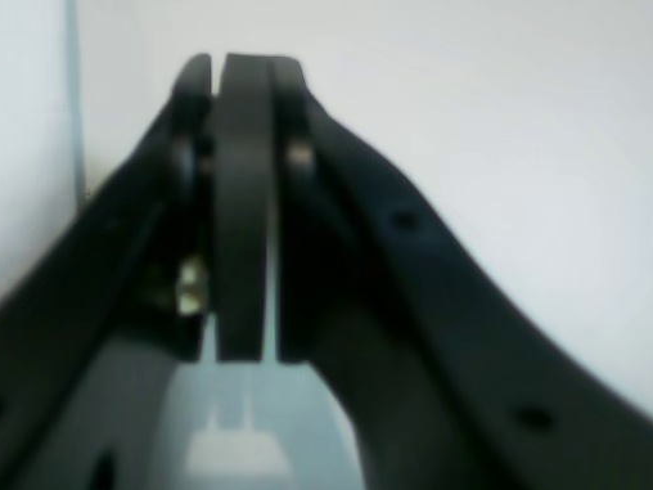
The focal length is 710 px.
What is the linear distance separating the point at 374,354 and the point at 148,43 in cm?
12.6

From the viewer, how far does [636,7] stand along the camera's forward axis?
0.191 metres

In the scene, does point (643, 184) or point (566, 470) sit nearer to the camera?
point (566, 470)

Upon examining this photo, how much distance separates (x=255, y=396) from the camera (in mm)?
172

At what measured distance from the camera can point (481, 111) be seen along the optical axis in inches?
7.21

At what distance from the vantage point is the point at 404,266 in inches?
2.96

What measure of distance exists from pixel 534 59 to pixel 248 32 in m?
0.075

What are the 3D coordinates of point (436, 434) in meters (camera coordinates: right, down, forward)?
(0.009, 0.016, 0.066)

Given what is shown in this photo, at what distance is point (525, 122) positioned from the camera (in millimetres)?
184

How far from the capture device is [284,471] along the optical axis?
0.172 m

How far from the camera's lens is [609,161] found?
0.610 ft

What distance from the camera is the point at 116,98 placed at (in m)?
0.173

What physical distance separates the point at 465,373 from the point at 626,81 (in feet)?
0.496

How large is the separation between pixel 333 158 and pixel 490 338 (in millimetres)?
32

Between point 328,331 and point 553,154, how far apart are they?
4.45 inches

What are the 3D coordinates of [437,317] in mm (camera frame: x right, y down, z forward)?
(10, 7, 69)

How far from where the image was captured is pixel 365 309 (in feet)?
0.266

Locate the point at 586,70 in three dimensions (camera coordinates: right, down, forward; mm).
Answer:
(67, -46, 187)

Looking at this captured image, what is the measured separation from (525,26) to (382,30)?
3.8 centimetres
